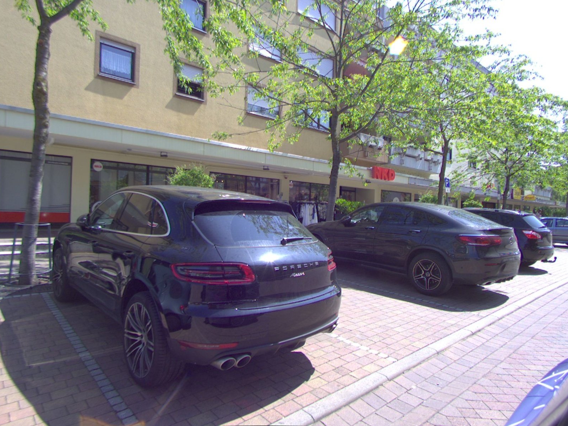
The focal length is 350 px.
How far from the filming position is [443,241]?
20.2ft

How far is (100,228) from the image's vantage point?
163 inches

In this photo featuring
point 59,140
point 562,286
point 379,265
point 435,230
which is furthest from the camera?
point 59,140

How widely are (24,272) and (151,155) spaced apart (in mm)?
7834

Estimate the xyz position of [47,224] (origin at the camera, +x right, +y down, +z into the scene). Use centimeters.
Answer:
(-392, 18, 564)

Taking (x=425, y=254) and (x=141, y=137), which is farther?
(x=141, y=137)

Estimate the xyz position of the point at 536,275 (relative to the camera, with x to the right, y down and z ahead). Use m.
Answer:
(6.19, 1.47, 9.00)

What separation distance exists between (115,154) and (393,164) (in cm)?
1732

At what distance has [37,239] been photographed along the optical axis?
18.4 feet

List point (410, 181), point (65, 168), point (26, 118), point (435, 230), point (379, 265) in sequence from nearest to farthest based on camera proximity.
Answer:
1. point (435, 230)
2. point (379, 265)
3. point (26, 118)
4. point (65, 168)
5. point (410, 181)

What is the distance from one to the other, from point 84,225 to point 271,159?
10043 millimetres

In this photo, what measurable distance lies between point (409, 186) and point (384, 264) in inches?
754

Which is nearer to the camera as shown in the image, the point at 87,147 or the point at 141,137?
the point at 141,137

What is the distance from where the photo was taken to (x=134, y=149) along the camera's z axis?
11.5m

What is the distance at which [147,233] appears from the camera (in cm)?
313

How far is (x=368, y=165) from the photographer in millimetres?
21677

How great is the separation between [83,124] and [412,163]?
20.0m

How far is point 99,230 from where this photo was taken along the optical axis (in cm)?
397

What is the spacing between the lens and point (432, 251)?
6422 mm

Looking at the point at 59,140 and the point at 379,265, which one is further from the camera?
the point at 59,140

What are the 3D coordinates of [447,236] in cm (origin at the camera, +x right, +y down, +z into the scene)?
(279, 39, 617)

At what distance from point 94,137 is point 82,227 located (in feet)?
20.8

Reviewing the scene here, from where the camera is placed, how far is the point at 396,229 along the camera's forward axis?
22.8 ft
